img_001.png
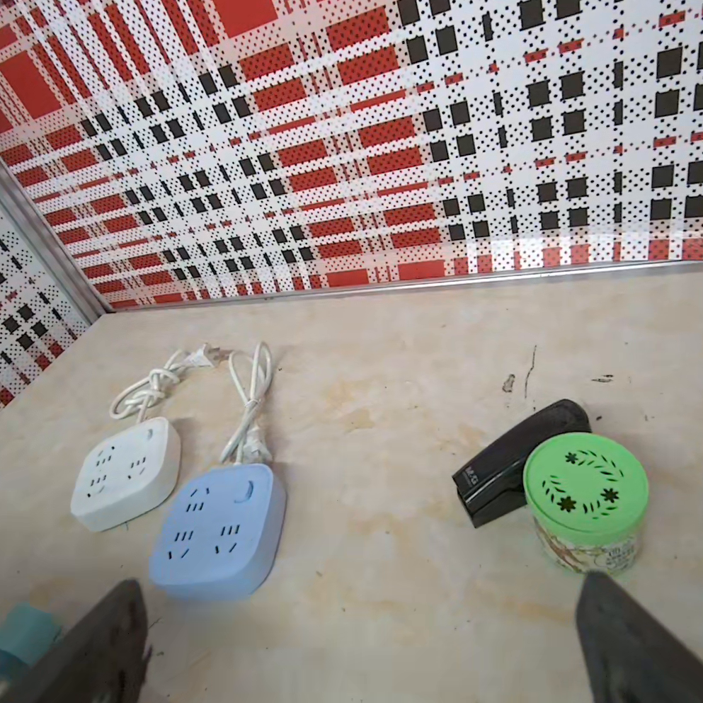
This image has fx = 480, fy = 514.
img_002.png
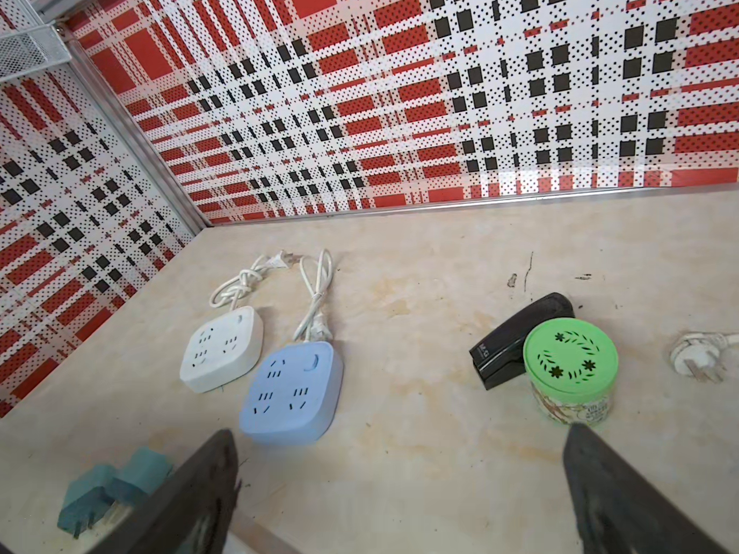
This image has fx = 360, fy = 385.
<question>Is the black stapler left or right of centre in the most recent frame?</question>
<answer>Right.</answer>
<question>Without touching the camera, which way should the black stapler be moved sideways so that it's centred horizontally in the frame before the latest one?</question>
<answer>Left.</answer>
